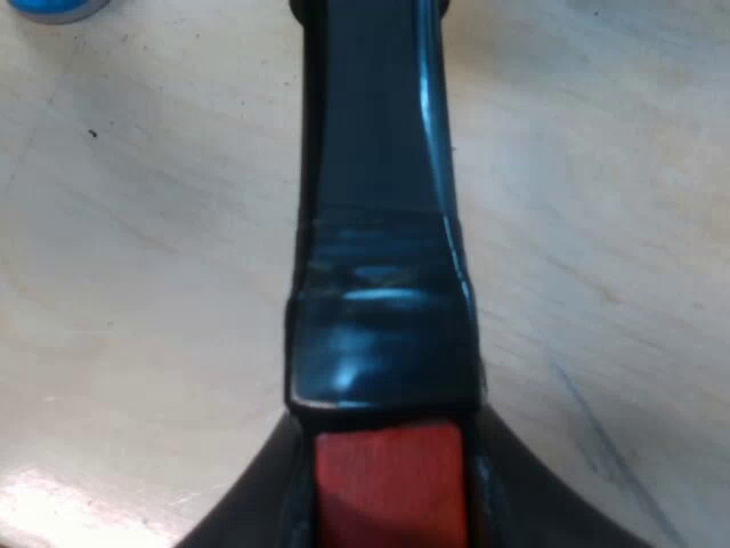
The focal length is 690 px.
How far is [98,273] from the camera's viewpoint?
24.7 cm

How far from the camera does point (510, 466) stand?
0.085m

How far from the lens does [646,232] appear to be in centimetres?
24.4

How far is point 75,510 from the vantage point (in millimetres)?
224

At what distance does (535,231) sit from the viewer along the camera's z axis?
0.805 ft

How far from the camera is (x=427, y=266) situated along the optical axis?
0.096m

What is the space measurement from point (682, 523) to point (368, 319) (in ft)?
0.559

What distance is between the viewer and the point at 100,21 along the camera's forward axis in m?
0.276

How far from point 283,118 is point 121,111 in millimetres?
61

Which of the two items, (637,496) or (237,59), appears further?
(237,59)

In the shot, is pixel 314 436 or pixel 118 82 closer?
pixel 314 436

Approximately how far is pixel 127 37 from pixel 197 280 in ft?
0.344

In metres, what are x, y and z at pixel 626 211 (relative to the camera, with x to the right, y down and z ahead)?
(0.088, -0.026, 0.246)

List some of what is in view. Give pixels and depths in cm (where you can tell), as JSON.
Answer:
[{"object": "tamper", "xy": [55, 7]}, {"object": "pale desk", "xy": [137, 285], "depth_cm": 24.5}, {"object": "holder", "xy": [376, 137], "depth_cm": 9.9}]

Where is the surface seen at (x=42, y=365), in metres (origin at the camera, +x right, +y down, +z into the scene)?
(-0.113, 0.027, 0.238)

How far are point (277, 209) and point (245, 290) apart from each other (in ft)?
0.105

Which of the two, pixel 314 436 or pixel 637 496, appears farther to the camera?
pixel 637 496

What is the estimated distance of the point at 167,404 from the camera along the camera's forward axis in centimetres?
23.3
